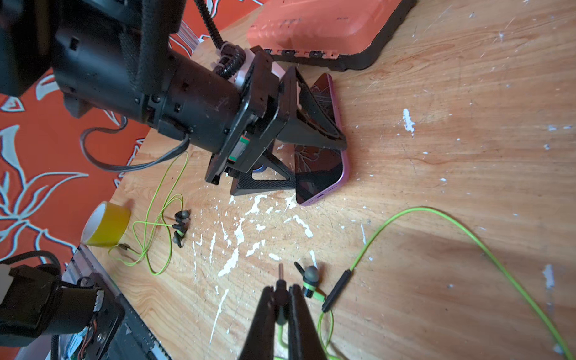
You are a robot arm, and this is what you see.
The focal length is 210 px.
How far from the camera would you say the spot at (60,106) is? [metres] It's about 0.528 m away.
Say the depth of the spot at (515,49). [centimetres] About 18.4 cm.
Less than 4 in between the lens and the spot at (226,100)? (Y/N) N
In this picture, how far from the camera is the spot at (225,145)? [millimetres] Estimated at 166 mm.
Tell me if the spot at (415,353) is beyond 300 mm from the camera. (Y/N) N
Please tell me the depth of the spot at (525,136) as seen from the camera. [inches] It's roughly 6.2 in from the lens.
